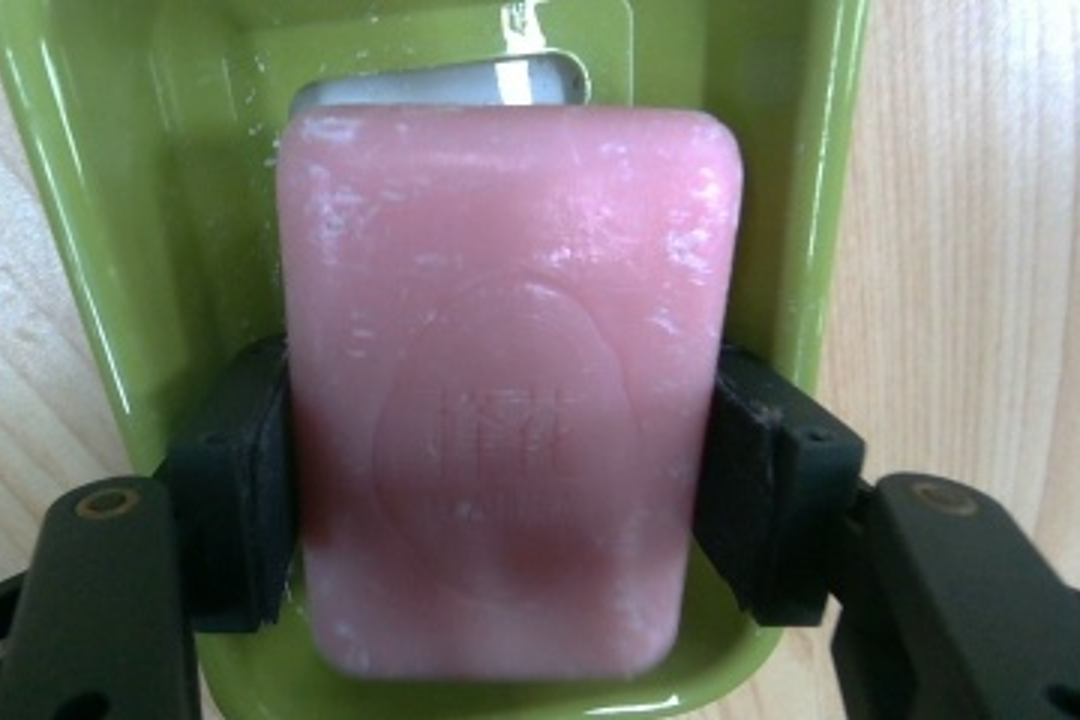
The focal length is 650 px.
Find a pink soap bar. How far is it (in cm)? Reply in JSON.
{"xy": [508, 232], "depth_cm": 6.7}
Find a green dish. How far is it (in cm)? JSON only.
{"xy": [151, 82], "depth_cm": 8.1}
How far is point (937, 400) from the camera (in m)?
0.133
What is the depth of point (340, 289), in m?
0.070
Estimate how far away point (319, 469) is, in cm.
7.8
